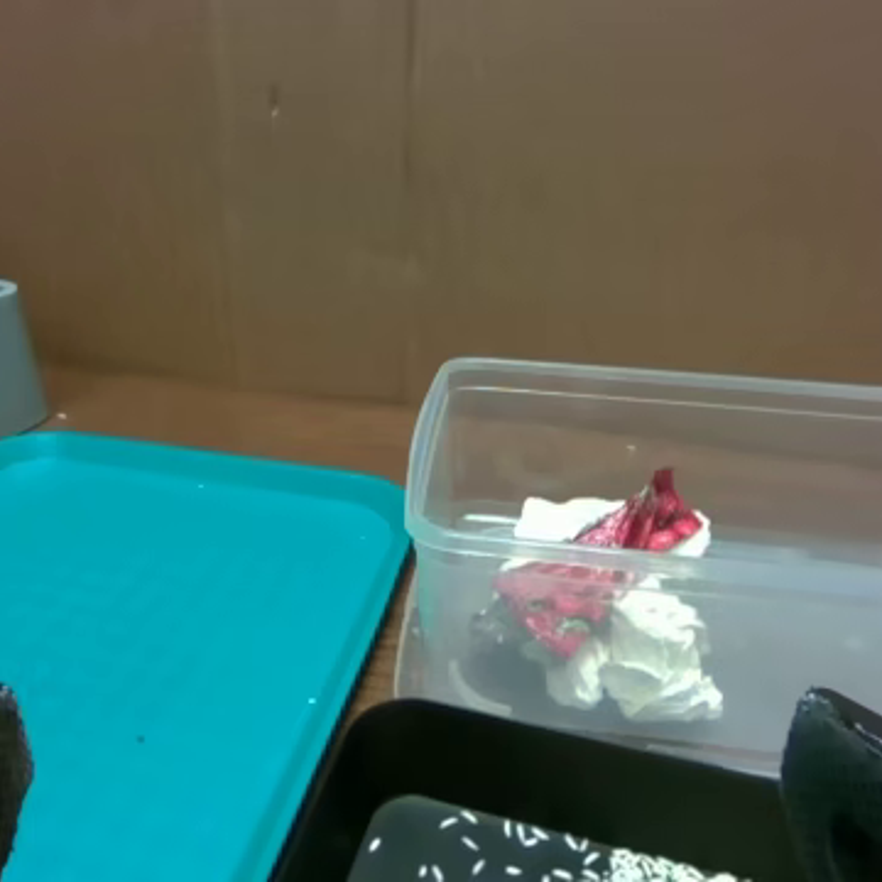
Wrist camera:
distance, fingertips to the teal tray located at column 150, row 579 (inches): 13.9
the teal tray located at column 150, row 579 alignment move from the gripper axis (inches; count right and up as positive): (-5.3, -6.8)
